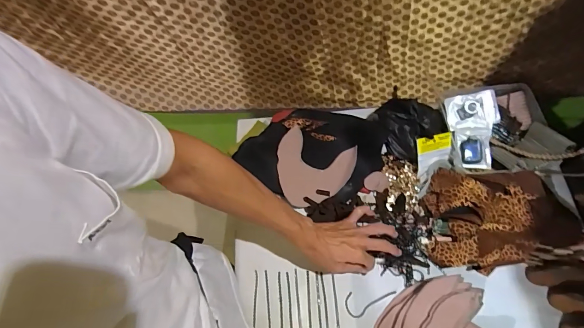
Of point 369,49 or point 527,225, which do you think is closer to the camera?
point 527,225

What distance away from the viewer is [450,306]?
1.846 feet

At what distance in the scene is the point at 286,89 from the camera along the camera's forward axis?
0.87 meters

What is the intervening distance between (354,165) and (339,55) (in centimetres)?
25.2

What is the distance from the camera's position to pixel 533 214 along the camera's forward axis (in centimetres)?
56.6

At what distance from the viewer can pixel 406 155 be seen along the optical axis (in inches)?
27.05

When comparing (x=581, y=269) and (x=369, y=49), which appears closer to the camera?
(x=581, y=269)

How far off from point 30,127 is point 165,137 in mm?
133

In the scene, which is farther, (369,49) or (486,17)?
(369,49)

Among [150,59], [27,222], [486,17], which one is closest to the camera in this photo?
[27,222]

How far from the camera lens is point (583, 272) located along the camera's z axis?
55.3cm

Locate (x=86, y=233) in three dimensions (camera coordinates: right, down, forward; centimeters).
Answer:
(-14.3, 4.9, 24.1)

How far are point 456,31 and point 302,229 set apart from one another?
1.678 feet

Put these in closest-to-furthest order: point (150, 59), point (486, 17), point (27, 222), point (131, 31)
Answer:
1. point (27, 222)
2. point (486, 17)
3. point (131, 31)
4. point (150, 59)

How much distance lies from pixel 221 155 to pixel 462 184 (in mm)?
447

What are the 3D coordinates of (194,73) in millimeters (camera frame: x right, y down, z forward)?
(-235, -221, 837)

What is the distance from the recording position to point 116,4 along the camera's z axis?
0.64m

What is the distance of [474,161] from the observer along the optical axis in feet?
2.20

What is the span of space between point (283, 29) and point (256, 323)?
22.75 inches

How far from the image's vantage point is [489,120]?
671 mm

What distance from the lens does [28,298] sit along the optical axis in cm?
18.9

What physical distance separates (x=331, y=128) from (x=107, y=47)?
0.52 metres

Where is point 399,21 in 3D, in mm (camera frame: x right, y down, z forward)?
(214, -282, 658)
